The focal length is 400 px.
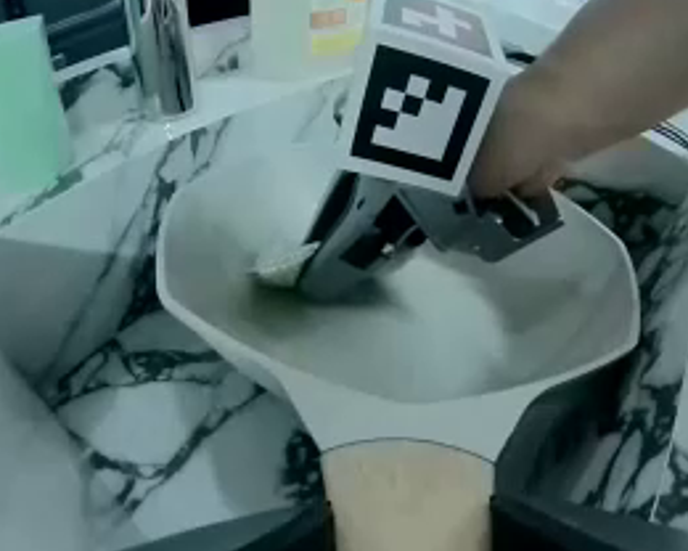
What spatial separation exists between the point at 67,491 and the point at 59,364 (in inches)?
3.84

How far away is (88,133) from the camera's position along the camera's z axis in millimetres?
283

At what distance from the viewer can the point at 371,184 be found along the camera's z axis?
22.3cm

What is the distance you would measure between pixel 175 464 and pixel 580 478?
0.801 ft

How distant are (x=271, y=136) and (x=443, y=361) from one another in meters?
0.239

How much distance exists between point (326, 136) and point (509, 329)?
0.258m

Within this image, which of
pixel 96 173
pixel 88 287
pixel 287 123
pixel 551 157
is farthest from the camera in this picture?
pixel 287 123

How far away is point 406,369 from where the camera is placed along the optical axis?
28.5 cm

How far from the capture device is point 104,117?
0.968 feet

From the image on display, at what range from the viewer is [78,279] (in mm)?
267

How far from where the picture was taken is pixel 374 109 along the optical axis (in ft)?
0.562

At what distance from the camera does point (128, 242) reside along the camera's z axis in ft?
0.939

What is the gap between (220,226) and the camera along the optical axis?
0.306 metres

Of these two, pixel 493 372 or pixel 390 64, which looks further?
pixel 493 372

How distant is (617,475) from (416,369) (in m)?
0.178

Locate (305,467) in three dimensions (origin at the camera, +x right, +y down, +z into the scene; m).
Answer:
(-0.028, 0.125, 0.246)

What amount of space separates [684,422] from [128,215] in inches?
13.11

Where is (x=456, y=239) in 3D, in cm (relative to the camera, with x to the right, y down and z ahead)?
(6.2, -2.1, 21.8)

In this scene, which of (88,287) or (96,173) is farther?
(88,287)

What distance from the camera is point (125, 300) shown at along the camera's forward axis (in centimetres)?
30.6

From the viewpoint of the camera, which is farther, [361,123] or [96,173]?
[96,173]

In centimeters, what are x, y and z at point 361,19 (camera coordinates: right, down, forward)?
(1.1, -24.3, 35.1)

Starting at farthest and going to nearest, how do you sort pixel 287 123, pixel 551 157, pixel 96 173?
pixel 287 123, pixel 96 173, pixel 551 157
